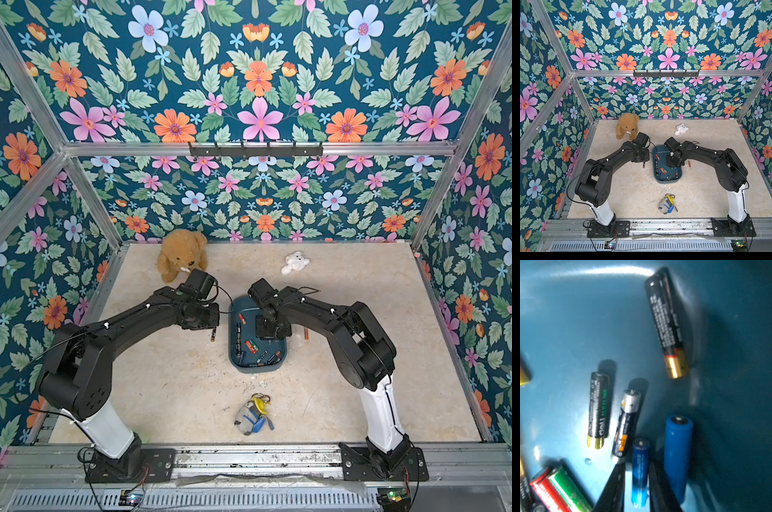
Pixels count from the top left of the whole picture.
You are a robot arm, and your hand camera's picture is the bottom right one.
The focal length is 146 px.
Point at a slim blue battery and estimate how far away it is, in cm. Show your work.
Location: (640, 476)
Edge pixels: (638, 508), (641, 437)
Apparent size = sqrt((641 - 638)^2 + (508 - 437)^2) = 71 px
Real size: about 4.3 cm
Distance from the camera = focal length * real size / apparent size = 146 * 4.3 / 71 = 8.8 cm
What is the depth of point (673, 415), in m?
0.082
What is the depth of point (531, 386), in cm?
9.1
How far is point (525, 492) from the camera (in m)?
0.110
